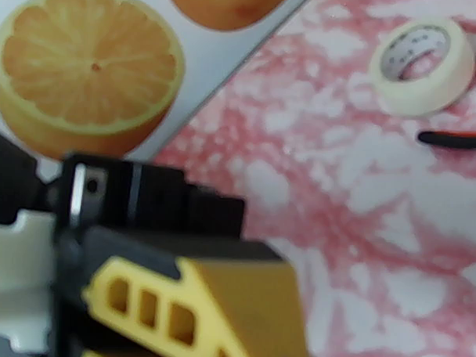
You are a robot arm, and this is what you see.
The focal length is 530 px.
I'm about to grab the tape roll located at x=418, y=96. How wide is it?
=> About 4.3 inches.
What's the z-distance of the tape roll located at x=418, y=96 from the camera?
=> About 20.1 inches.
